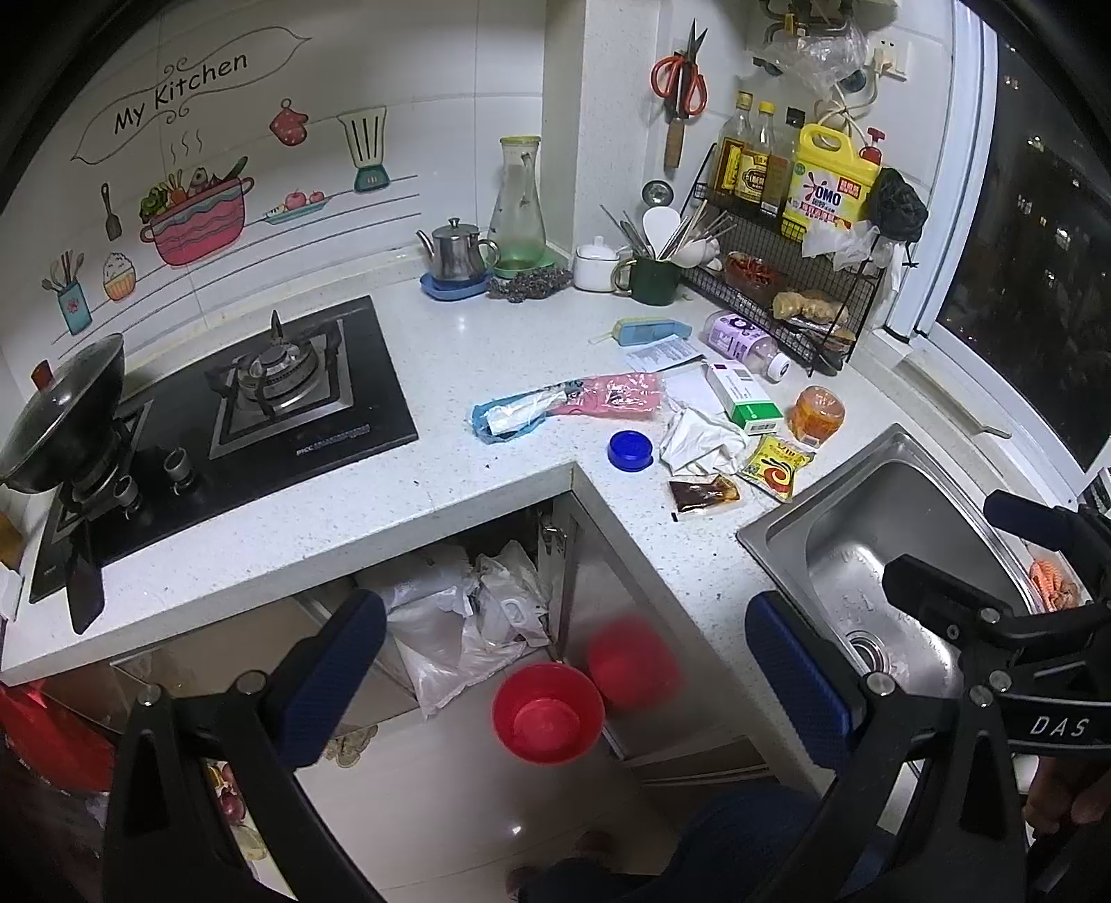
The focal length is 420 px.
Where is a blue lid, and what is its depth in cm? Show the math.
Location: (630, 449)
Edges: (608, 451), (652, 451)
Apparent size = 652 - 608 = 44 px
Actual size ≈ 4.3 cm
Distance = focal length * actual size / apparent size = 420 * 4.3 / 44 = 41.0 cm
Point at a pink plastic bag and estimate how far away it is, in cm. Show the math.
Location: (623, 393)
Edges: (567, 394), (661, 394)
Apparent size = 661 - 567 = 94 px
Actual size ≈ 9.9 cm
Distance = focal length * actual size / apparent size = 420 * 9.9 / 94 = 44.2 cm
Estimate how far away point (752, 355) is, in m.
0.523
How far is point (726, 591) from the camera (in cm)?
32.1
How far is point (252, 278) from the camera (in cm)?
53.7
